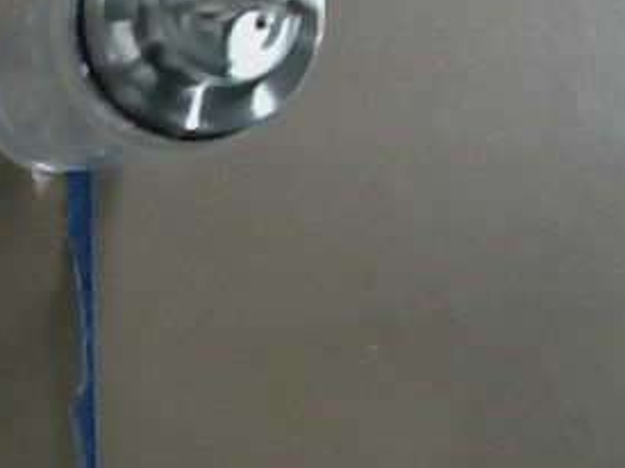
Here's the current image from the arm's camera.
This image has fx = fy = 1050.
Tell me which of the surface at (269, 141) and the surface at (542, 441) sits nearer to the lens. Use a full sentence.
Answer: Weighing the surface at (269, 141) against the surface at (542, 441) for camera distance, the nearer is the surface at (269, 141).
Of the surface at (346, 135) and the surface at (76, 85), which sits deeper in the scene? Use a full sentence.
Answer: Between the surface at (346, 135) and the surface at (76, 85), the one lying at greater depth is the surface at (346, 135).
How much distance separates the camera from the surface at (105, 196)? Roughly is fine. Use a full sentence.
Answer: Relative to the camera, the surface at (105, 196) sits at a depth of 38 centimetres.
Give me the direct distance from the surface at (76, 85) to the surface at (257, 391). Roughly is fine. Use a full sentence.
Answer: In the real scene, the surface at (76, 85) and the surface at (257, 391) are separated by 20 centimetres, point to point.
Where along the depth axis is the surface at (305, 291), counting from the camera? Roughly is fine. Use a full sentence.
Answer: Judging by eye, the surface at (305, 291) is 42 centimetres from the camera.
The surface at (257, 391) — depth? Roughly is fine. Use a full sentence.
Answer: The surface at (257, 391) appears at a camera distance of 41 centimetres.
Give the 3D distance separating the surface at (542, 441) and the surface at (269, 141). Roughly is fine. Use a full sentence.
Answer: A straight line from the surface at (542, 441) to the surface at (269, 141) would be 18 centimetres long.
